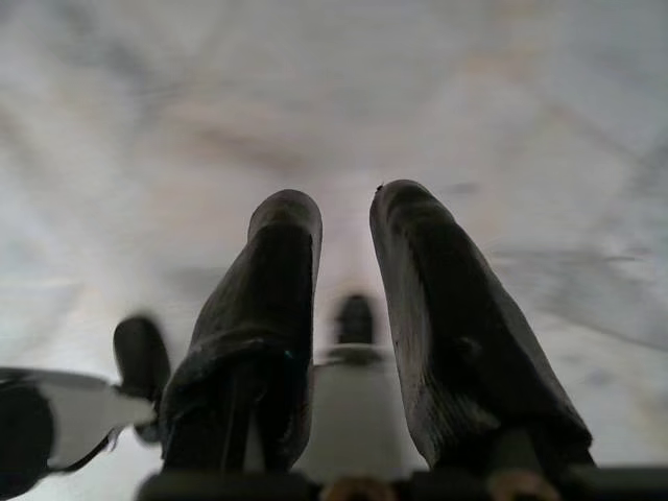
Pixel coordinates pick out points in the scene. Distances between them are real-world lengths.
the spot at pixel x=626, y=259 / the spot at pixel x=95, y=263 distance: 81.5 centimeters
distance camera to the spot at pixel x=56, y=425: 37.4 centimeters
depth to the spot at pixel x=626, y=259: 62.5 centimeters
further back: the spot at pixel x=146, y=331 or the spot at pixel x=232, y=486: the spot at pixel x=146, y=331
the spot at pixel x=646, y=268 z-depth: 62.2 centimeters
